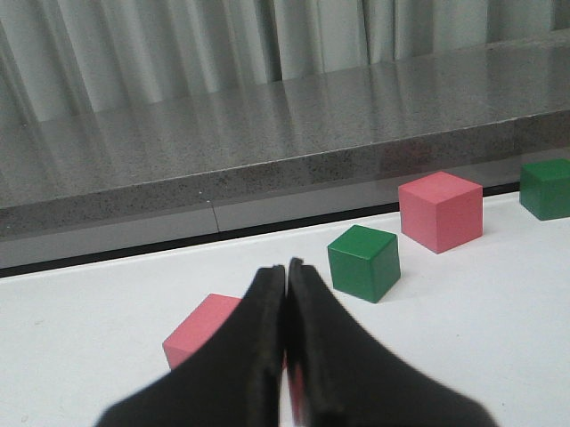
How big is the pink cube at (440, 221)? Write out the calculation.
Real size: about 9.1 cm
Endpoints: (440, 172), (440, 252)
Apparent size = 252 - 172 = 80 px
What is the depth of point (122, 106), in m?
1.069
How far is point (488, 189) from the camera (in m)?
0.549
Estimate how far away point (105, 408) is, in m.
0.345
